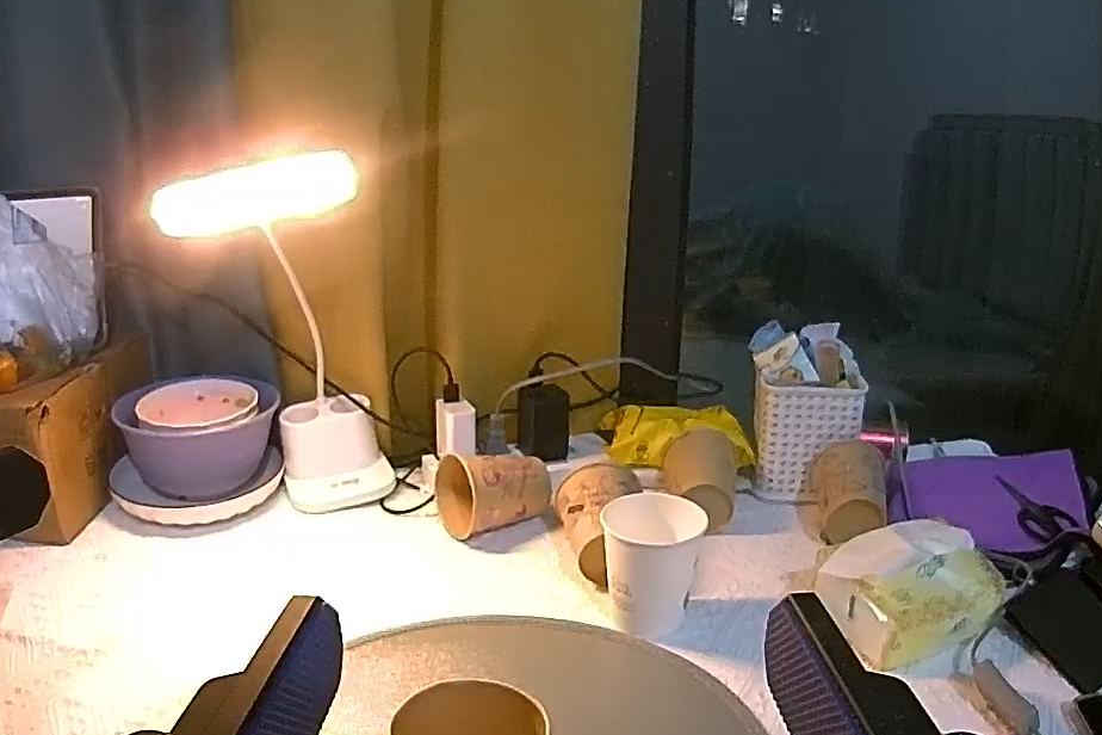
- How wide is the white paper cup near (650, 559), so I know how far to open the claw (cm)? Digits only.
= 6.2
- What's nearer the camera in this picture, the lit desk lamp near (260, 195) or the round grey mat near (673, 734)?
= round grey mat
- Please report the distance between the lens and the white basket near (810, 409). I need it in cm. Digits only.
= 63.6
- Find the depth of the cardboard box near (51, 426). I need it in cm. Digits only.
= 50.3
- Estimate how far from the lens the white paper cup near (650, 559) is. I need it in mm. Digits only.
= 454
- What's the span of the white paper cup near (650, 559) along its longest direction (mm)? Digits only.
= 101
